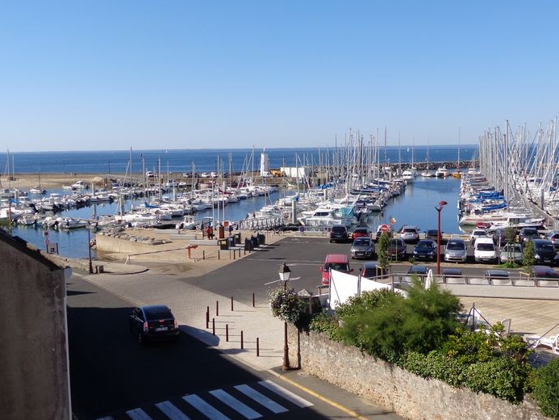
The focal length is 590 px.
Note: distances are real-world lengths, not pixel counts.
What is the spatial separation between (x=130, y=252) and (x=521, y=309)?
107 ft

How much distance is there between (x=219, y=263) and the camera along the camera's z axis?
36.3 metres

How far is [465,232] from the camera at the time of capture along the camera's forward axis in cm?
6475

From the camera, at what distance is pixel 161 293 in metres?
28.9

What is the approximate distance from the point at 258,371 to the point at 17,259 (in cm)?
923

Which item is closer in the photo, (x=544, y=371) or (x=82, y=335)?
(x=544, y=371)

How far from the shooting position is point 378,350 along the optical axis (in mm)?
15189

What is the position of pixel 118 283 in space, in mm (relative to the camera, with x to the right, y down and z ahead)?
(-8710, 3946, 31952)

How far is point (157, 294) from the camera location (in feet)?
94.3

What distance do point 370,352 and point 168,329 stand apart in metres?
8.13

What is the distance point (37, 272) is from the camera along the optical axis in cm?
1134

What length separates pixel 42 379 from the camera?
11556mm

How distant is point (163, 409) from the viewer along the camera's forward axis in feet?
50.3

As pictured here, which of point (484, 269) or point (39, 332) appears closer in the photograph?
point (39, 332)

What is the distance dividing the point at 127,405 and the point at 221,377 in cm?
301

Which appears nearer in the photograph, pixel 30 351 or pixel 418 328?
pixel 30 351

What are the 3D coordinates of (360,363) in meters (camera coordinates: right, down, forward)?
(2.20, 4.13, 15.90)

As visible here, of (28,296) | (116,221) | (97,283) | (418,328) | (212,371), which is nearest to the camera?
(28,296)

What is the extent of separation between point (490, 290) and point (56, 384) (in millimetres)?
17324

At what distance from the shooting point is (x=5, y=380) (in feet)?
36.2

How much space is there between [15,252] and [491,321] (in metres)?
15.1

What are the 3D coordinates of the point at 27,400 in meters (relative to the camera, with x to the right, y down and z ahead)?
(-4.83, 3.65, 11.37)

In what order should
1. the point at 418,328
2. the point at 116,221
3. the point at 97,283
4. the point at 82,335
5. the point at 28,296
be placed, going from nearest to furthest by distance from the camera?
the point at 28,296, the point at 418,328, the point at 82,335, the point at 97,283, the point at 116,221
